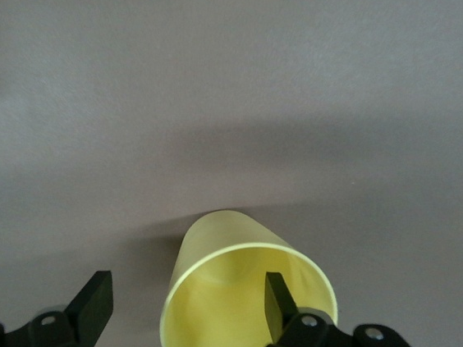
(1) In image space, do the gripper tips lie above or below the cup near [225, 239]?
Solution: below
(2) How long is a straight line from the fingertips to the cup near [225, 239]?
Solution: 4.8 cm
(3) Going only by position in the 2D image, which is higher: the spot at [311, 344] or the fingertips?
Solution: the fingertips
